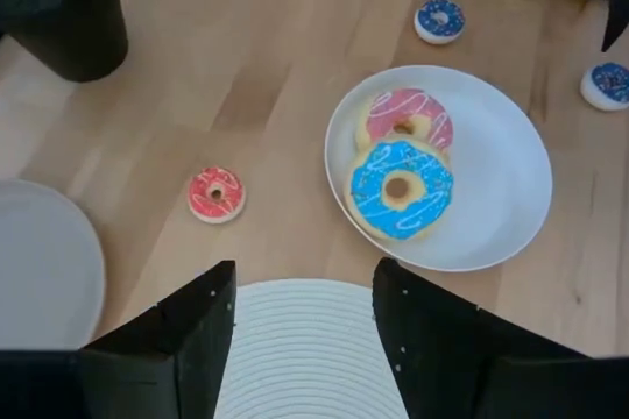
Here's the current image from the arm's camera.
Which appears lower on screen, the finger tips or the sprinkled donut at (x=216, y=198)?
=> the finger tips
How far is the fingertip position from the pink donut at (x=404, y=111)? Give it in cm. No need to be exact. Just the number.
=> 27
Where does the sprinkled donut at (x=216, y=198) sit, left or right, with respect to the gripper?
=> left
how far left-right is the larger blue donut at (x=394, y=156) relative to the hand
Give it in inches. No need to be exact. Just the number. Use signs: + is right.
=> +3
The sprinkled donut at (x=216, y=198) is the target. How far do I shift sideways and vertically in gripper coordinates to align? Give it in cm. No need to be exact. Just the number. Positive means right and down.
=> -6, +4
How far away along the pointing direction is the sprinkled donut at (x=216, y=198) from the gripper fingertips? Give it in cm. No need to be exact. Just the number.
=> 21
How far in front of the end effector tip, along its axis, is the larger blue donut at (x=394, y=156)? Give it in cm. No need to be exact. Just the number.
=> 19
